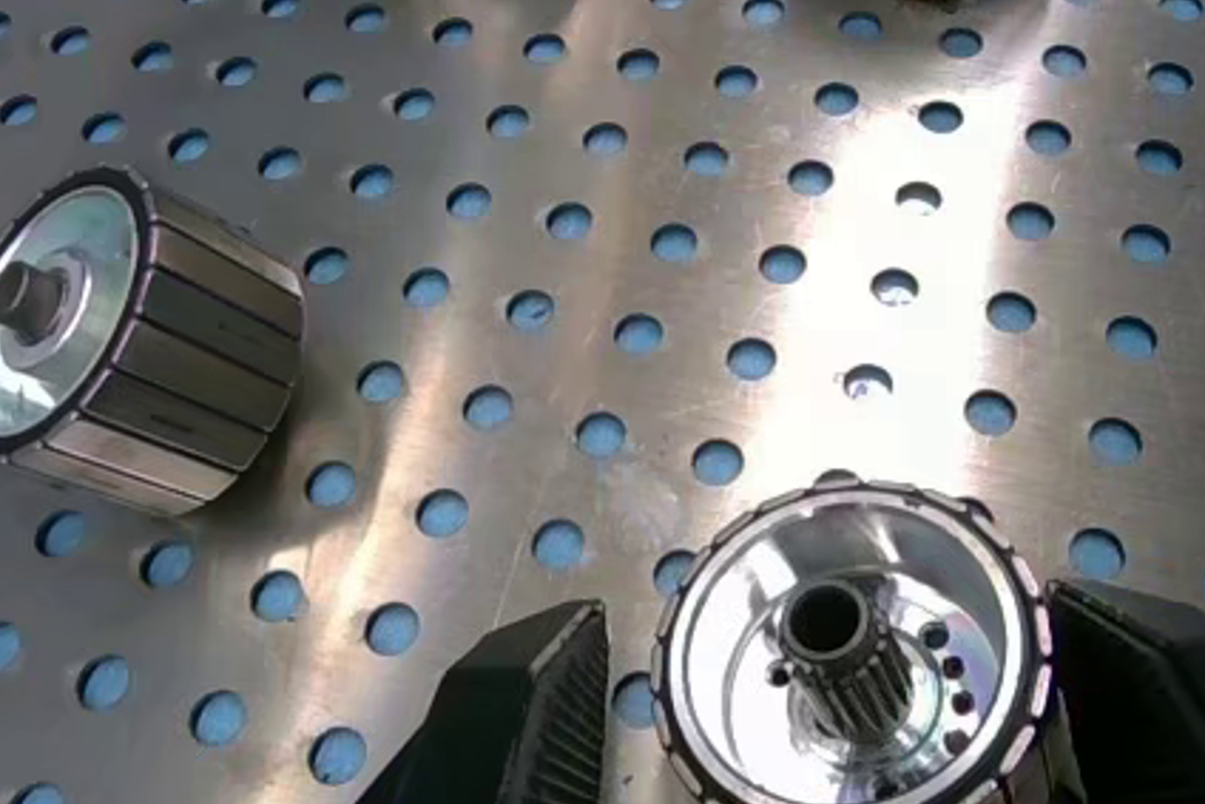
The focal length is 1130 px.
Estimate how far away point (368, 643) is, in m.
0.12
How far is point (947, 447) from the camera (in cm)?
12.8
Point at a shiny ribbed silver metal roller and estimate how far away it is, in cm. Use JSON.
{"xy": [129, 336], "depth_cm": 11.6}
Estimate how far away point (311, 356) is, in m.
0.14
